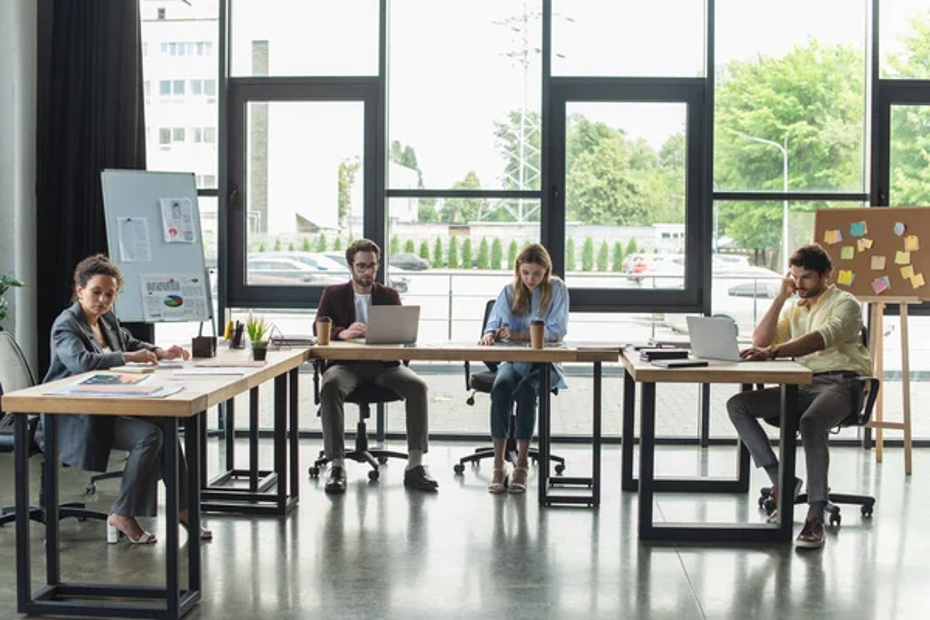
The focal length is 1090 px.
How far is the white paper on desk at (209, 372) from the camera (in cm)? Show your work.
Edges: (172, 371), (245, 371)
Actual size ≈ 28.0 cm
Size in pixels = 245 - 172 = 73 px
Distance = focal length × actual size / size in pixels = 1090 × 28.0 / 73 = 418.1 cm
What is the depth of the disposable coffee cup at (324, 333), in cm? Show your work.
Edges: (324, 316), (324, 345)
Actual size ≈ 14.0 cm
Size in pixels = 345 - 316 = 29 px
Distance = focal length × actual size / size in pixels = 1090 × 14.0 / 29 = 526.2 cm
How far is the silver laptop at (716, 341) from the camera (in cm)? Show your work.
Edges: (689, 338), (737, 338)
Actual size ≈ 20.8 cm
Size in pixels = 737 - 689 = 48 px
Distance = focal length × actual size / size in pixels = 1090 × 20.8 / 48 = 472.3 cm
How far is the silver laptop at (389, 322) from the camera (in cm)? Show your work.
Edges: (367, 325), (418, 325)
Actual size ≈ 25.1 cm
Size in pixels = 418 - 367 = 51 px
Distance = focal length × actual size / size in pixels = 1090 × 25.1 / 51 = 536.5 cm
